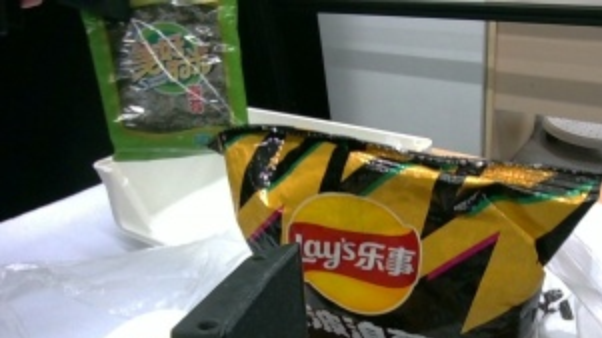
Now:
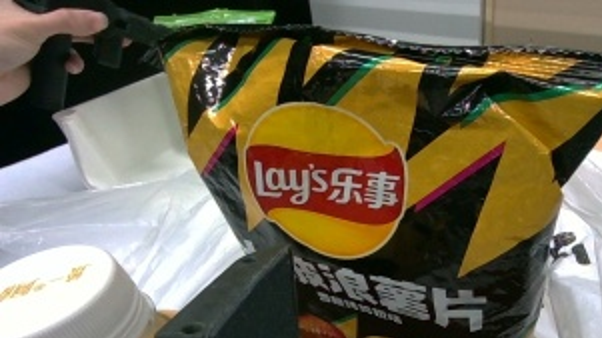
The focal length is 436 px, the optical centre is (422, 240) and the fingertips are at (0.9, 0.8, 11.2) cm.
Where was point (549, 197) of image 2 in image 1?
[533, 274]
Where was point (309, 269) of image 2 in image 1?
[334, 320]
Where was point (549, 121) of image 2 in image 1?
[533, 217]
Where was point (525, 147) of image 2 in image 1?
[514, 236]
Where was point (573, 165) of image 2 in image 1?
[552, 250]
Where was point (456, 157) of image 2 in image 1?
[461, 240]
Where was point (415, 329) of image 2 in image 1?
out of view
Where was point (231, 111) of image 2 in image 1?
[278, 193]
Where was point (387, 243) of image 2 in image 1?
[403, 303]
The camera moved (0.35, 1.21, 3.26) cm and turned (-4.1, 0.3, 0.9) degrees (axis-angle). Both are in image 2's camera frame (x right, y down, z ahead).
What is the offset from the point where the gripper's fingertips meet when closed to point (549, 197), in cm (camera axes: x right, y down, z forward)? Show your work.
Same point in image 1: (533, 274)
Lens distortion: small
With the camera's turn undone = (533, 274) rotated by (4.1, -0.3, -0.9) degrees = (531, 241)
Shift in y = 241 - 197 = 44 px
Pixels from centre = 241 - 240 = 1 px
Depth = (focal length * move down - pixels from centre * move ahead) / shift = (436 * 1.21 - 1 * 3.26) / 44 = (527.56 - 3.26) / 44 = 524.3 / 44 = 11.9 cm
Right of the camera = (x - centre x) * depth / focal length = (549 - 422) * 11.9 / 436 = 3.5 cm
Down from the camera = (y - centre y) * depth / focal length = (197 - 240) * 11.9 / 436 = -1.2 cm
From the fingertips = (right, down, depth) - fingertips = (3.5, -1.2, 11.9) - (0.9, 0.8, 11.2) = (2.6, -2.0, 0.7) cm
Between the fingers? maybe
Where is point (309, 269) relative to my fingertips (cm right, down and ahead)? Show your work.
Same point in image 1: (334, 320)
Lens distortion: small
With the camera's turn undone = (334, 320) rotated by (4.1, -0.3, -0.9) degrees = (334, 290)
Shift in x = 334 - 309 = 25 px
Pixels from centre = 334 - 422 = -88 px
Depth = (focal length * move right - pixels from centre * move ahead) / shift = (436 * 0.35 - (-88) * 3.26) / 25 = (152.6 - (-286.88)) / 25 = 439.48 / 25 = 17.6 cm
Right of the camera = (x - centre x) * depth / focal length = (309 - 422) * 17.6 / 436 = -4.6 cm
Down from the camera = (y - centre y) * depth / focal length = (269 - 240) * 17.6 / 436 = 1.2 cm
From the fingertips = (right, down, depth) - fingertips = (-4.6, 1.2, 17.6) - (0.9, 0.8, 11.2) = (-5.5, 0.4, 6.4) cm
Between the fingers? no
